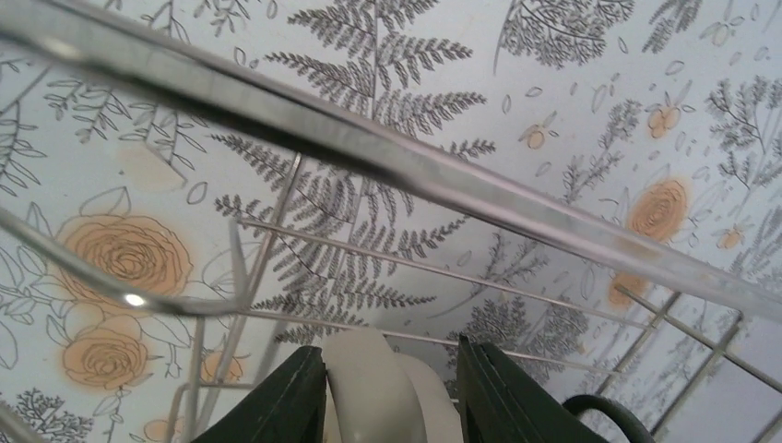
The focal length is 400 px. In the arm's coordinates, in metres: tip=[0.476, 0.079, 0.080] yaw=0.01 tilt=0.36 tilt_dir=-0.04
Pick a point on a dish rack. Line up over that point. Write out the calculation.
Dish rack: at (69, 31)
Spot straight below the gripper: (339, 239)
Gap right in the picture ≈ -0.066 m
Gap up in the picture ≈ 0.075 m
Picture right, in the arm's axes = (cos(yaw), sin(yaw)) = (cos(0.01), sin(0.01)) = (1.000, 0.010)
Picture up, in the arm's axes = (-sin(yaw), cos(yaw)) = (-0.010, 1.000)
Move = gap right × picture right + gap up × picture up = -0.066 × (1.000, 0.010) + 0.075 × (-0.010, 1.000) = (-0.067, 0.074) m
New position = tip + move = (0.476, 0.079) + (-0.067, 0.074) = (0.409, 0.153) m
Distance to move = √((-0.067)² + 0.074²) = 0.100 m
Lined up already (within 0.02 m)? 0.100 ≥ 0.02, so no
